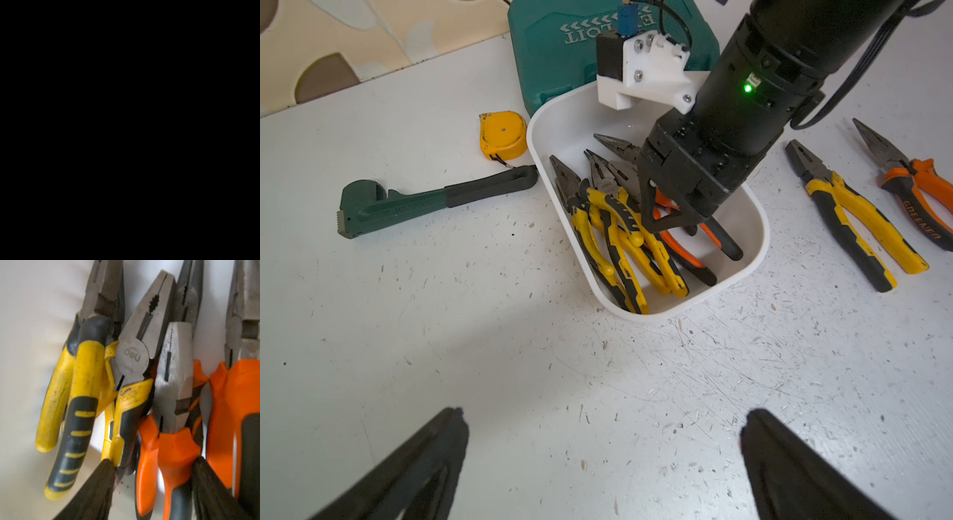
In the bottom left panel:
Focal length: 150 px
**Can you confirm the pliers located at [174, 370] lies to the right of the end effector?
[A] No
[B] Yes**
[B] Yes

